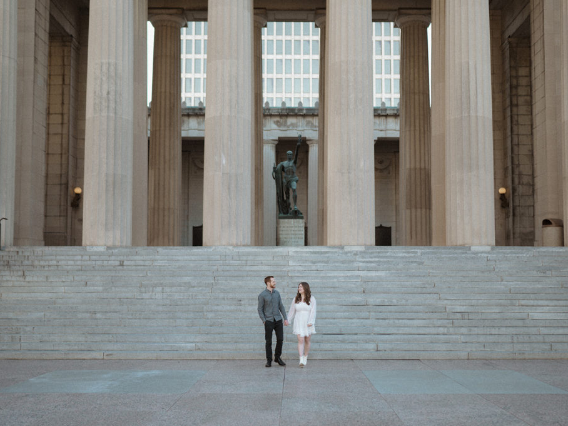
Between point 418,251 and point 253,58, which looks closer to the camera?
point 418,251

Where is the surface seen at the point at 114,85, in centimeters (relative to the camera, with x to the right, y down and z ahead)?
(-662, -500, 2427)

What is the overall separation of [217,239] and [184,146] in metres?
29.8

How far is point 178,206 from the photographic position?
3438 centimetres

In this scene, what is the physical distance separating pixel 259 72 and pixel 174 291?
67.8ft

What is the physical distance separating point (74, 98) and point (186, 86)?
97.2ft

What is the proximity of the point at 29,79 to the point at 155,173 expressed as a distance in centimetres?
791

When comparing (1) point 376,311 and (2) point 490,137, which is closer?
(1) point 376,311

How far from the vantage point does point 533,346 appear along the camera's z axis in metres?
15.6

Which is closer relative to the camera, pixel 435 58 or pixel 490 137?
pixel 490 137

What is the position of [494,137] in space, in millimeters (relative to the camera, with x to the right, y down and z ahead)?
(12949, -4617, 37638)

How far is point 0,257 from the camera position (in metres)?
21.9

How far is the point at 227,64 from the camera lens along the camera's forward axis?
24366mm

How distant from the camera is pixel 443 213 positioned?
28054 millimetres

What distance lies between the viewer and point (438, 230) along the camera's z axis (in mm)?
28167

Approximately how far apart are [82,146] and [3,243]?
14571 millimetres

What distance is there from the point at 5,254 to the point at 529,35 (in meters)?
30.8

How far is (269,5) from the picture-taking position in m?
36.4

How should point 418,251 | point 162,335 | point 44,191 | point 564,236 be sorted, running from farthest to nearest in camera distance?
1. point 44,191
2. point 564,236
3. point 418,251
4. point 162,335

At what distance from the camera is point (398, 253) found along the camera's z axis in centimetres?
2157

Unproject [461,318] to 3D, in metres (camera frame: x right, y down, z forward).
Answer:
(4.93, 2.91, 16.96)

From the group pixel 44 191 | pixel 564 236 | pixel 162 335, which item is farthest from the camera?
pixel 44 191

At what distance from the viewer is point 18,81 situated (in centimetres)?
2929
